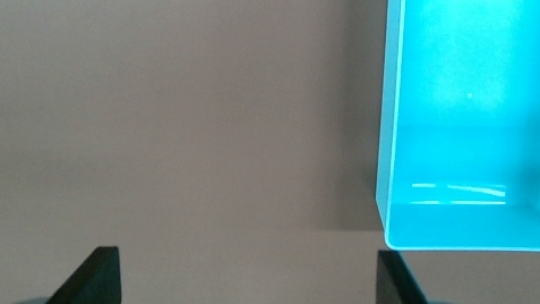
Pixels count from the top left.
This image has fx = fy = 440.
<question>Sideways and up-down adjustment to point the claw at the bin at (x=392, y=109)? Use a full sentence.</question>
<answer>The end effector points straight at the bin at (x=392, y=109) after shifting 13.8 cm right and 1.0 cm up.</answer>
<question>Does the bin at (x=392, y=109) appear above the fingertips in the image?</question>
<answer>Yes.</answer>
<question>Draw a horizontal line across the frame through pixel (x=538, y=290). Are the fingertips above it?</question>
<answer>Yes.</answer>
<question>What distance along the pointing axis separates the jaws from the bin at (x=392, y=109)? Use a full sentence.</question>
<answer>The remaining forward travel before the fingers are even with the bin at (x=392, y=109) is 32.8 cm.</answer>
